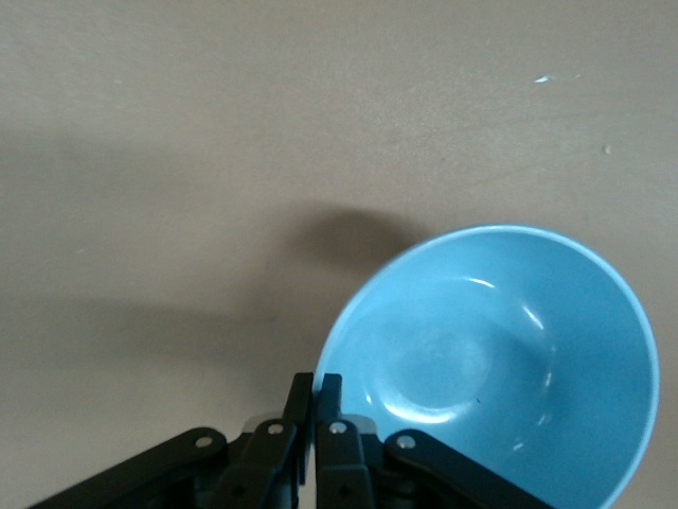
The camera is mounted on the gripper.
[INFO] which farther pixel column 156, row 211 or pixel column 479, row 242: pixel column 156, row 211
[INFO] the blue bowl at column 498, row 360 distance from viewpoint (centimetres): 18.9
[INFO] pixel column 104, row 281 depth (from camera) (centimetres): 19.5
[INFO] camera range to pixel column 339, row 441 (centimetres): 11.2
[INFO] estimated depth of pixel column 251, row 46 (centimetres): 18.1
